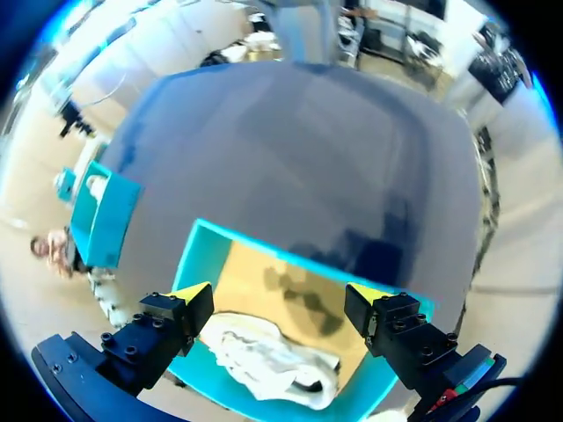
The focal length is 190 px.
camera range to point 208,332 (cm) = 28.3
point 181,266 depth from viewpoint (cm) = 24.6
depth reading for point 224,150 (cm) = 45.7
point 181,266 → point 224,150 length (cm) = 32.6
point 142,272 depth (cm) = 42.0
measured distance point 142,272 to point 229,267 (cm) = 30.5
